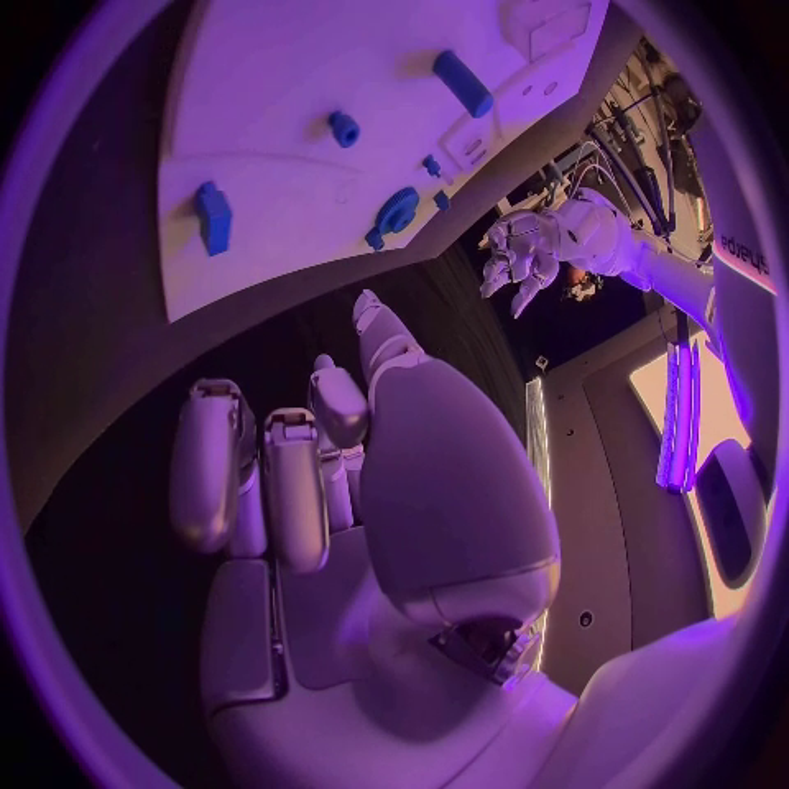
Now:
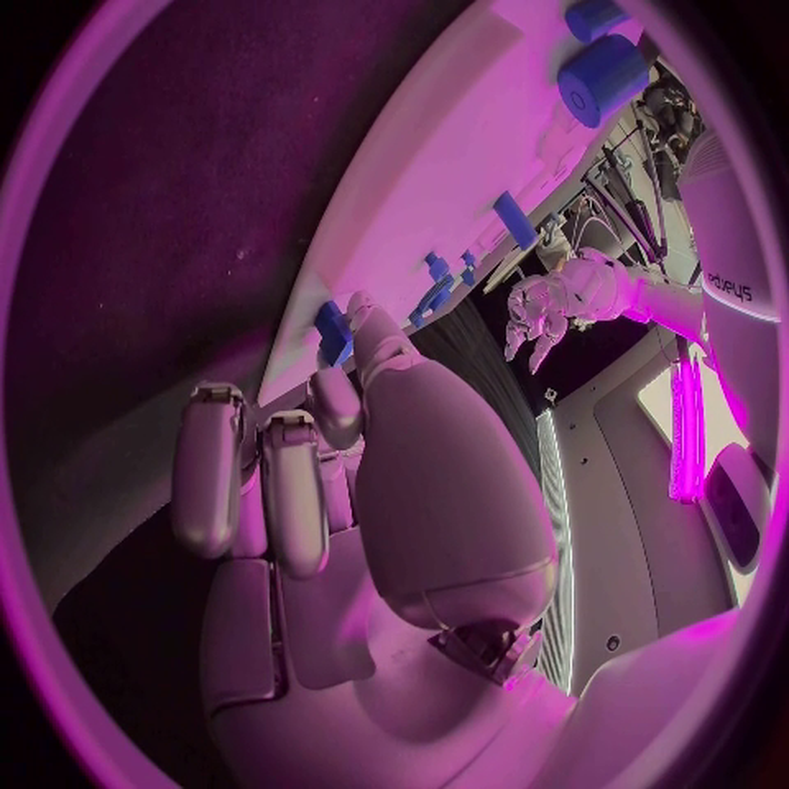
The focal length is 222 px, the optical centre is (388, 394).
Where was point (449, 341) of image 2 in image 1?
[438, 292]
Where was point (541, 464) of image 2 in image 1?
[527, 431]
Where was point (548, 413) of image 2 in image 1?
[538, 381]
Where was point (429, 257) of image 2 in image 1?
[337, 119]
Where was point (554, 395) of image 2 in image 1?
[545, 363]
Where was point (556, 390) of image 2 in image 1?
[547, 358]
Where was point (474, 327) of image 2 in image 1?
[467, 283]
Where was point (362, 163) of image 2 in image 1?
out of view
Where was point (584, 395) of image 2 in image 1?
[575, 367]
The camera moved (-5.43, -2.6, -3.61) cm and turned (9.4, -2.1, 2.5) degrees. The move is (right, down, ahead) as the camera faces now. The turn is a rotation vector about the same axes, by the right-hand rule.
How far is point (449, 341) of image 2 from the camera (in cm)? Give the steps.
Same point in image 1: (438, 292)
Lens distortion: too large to triangulate
Depth by eye ≈ 154.5 cm
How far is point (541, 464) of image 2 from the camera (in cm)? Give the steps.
Same point in image 1: (527, 431)
Lens distortion: too large to triangulate
Depth by eye ≈ 210.0 cm
